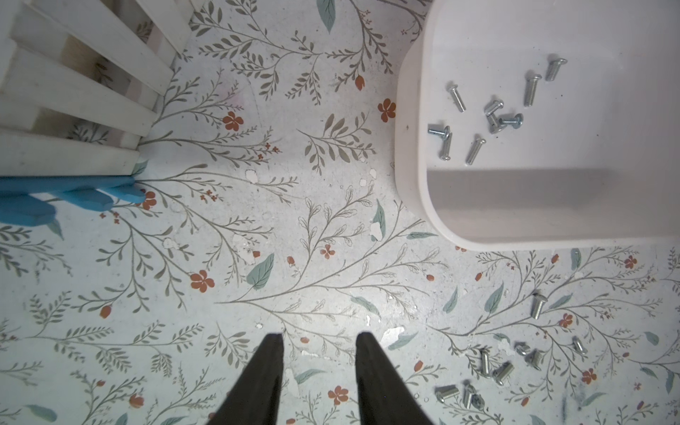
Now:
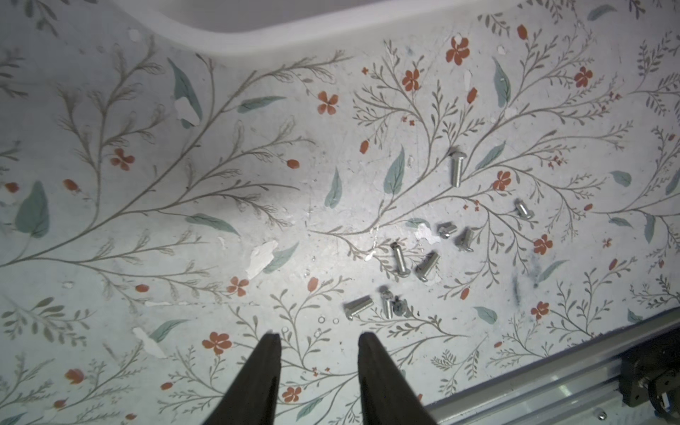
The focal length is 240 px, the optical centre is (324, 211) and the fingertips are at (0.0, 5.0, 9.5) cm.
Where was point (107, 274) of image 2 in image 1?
[286, 324]
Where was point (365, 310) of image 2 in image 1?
[451, 397]
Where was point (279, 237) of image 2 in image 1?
[406, 325]
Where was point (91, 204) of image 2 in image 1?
[297, 275]
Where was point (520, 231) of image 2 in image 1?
[573, 361]
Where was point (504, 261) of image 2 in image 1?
[559, 382]
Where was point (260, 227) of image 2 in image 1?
[396, 315]
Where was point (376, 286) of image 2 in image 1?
[462, 379]
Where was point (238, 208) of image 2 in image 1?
[386, 298]
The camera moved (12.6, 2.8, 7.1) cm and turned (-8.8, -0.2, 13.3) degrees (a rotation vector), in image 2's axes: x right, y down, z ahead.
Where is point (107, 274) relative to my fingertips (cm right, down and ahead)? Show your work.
Same point in image 1: (286, 324)
Lens distortion: small
Corrected for the turn = (286, 324) rotated by (8.8, 0.2, -13.3) degrees = (310, 287)
Shift in x = 310 - 107 = 203 px
Pixels from centre = 310 - 324 = -14 px
Depth = (focal length × move right - pixels from centre × move ahead) / shift = (240 × 12.6 - (-14) × 7.1) / 203 = (3024 - (-99.4)) / 203 = 3123.4 / 203 = 15.4 cm
Right of the camera ≈ -14.0 cm
Down from the camera ≈ 3.8 cm
From the fingertips = (right, down, depth) - fingertips = (-14.0, 3.8, 15.4) - (0.0, 5.0, 9.5) = (-14.0, -1.2, 5.9) cm
Between the fingers? no
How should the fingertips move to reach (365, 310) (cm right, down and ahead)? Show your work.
Same point in image 1: (451, 397)
Lens distortion: small
Corrected for the turn = (451, 397) rotated by (8.8, 0.2, -13.3) degrees = (473, 315)
Shift in x = 473 - 365 = 108 px
Pixels from centre = 473 - 324 = 149 px
Depth = (focal length × move right - pixels from centre × move ahead) / shift = (240 × 12.6 - 149 × 7.1) / 108 = (3024 - 1057.9) / 108 = 1966.1 / 108 = 18.2 cm
Right of the camera ≈ 3.1 cm
Down from the camera ≈ 7.0 cm
From the fingertips = (right, down, depth) - fingertips = (3.1, 7.0, 18.2) - (0.0, 5.0, 9.5) = (3.1, 2.0, 8.7) cm
Between the fingers? no
